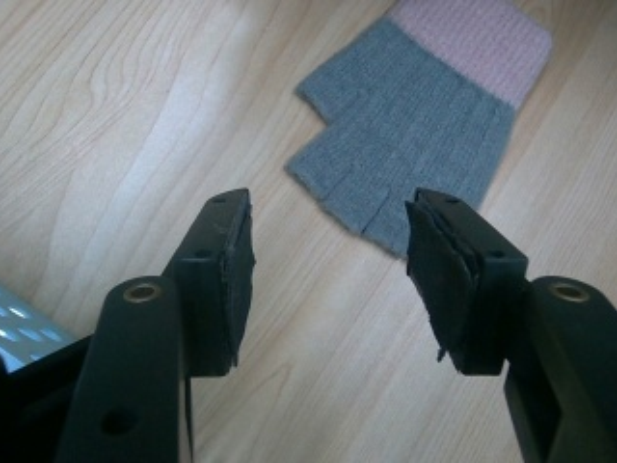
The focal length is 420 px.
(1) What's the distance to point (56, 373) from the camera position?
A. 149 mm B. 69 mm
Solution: B. 69 mm
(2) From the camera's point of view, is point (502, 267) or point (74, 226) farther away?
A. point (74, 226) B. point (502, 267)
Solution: A. point (74, 226)
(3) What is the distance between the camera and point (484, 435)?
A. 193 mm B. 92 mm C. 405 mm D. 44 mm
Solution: A. 193 mm
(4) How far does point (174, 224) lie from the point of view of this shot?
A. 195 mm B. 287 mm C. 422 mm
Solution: A. 195 mm
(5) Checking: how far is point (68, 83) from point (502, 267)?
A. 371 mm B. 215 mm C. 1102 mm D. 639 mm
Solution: B. 215 mm
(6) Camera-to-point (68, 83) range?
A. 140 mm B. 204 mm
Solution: B. 204 mm
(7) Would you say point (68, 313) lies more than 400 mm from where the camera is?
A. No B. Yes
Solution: A. No
